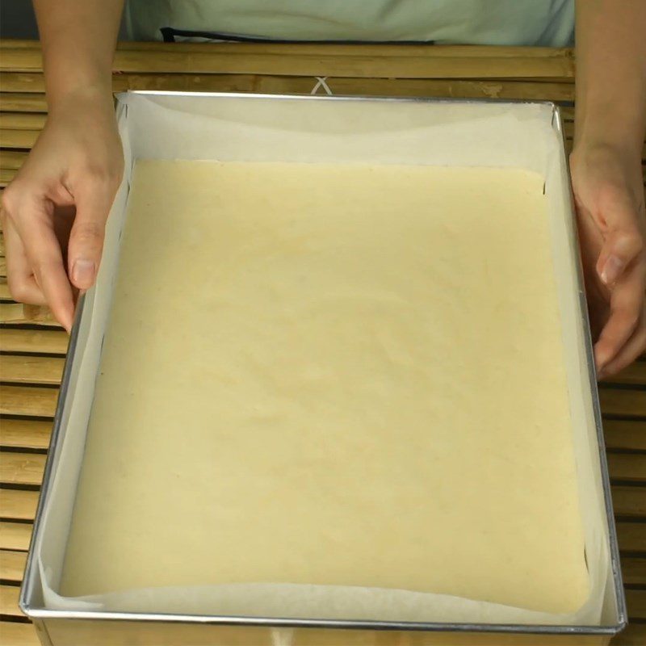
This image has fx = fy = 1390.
**Question:** Can you estimate how wide the white parchment paper actually is? Measure in cm. Round it. Digits only.
**Answer:** 31

**Question:** What would you say the width of the pale cake batter is? Measure in cm. Round it. Digits only.
**Answer:** 27

**Question:** I'd like to know the distance between the pale cake batter at pixel (x=333, y=388) and the white parchment paper at pixel (x=346, y=146). Measure in cm. Round it. Digits only.
**Answer:** 18

**Question:** Find the depth of the white parchment paper. Measure in cm. Round it. Digits only.
**Answer:** 89

